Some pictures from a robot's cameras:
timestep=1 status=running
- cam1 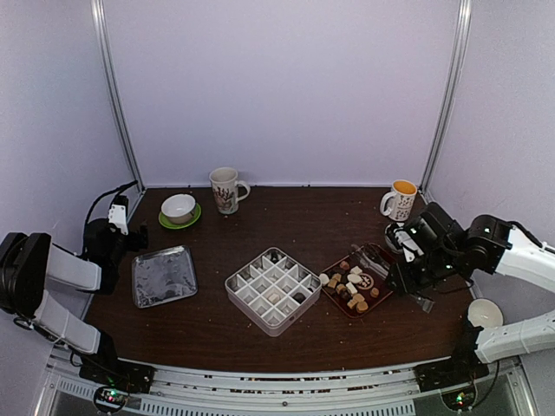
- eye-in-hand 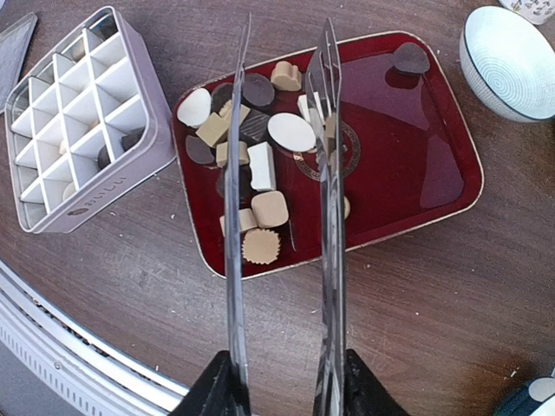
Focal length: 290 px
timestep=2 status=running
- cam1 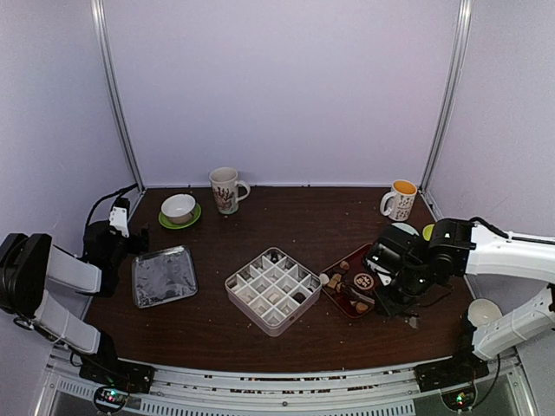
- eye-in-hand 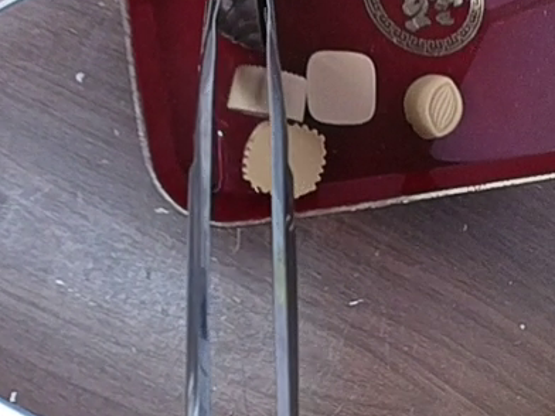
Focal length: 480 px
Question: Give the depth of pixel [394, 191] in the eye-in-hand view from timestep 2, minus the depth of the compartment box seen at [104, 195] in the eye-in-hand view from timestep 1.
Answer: -0.060m

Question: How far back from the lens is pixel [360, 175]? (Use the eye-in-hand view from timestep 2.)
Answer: 0.189m

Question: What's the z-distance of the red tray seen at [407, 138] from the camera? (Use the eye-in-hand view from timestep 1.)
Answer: 0.230m

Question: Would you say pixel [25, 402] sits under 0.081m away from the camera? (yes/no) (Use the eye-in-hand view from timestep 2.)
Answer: No

